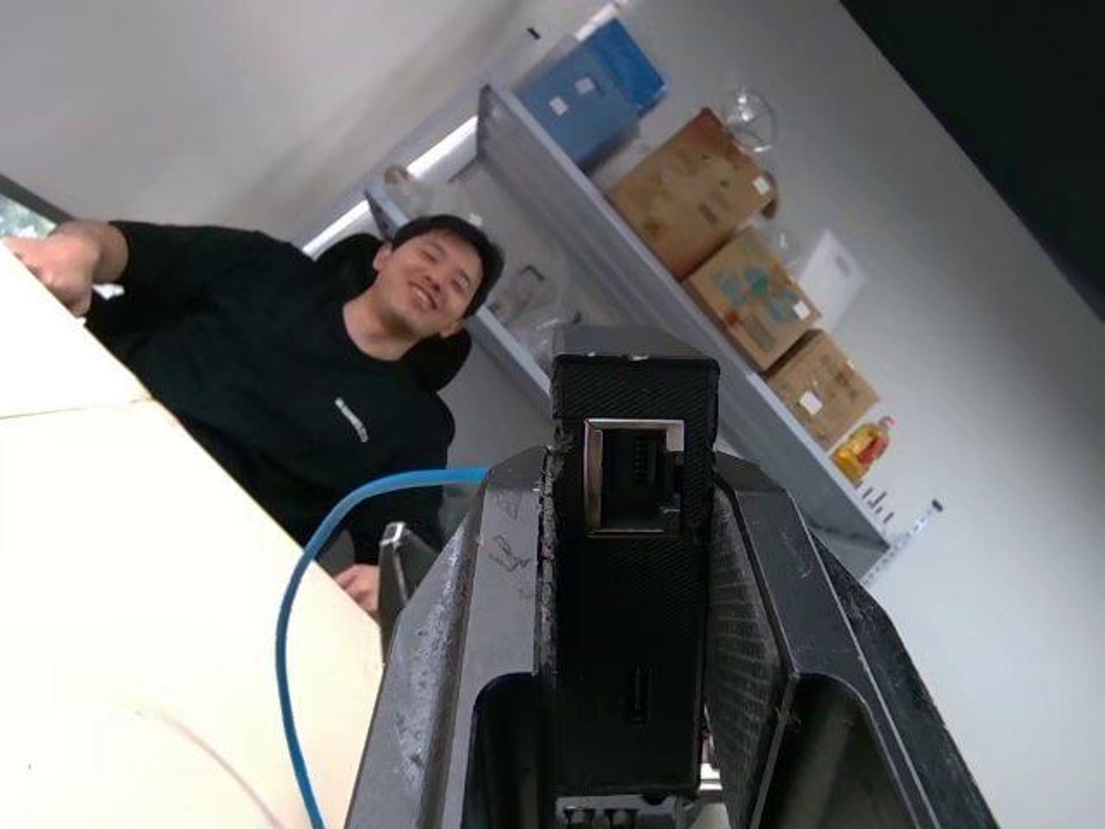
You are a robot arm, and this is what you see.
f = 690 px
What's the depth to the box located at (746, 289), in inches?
approximately 56.2 in
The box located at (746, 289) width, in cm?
approximately 25.0 cm
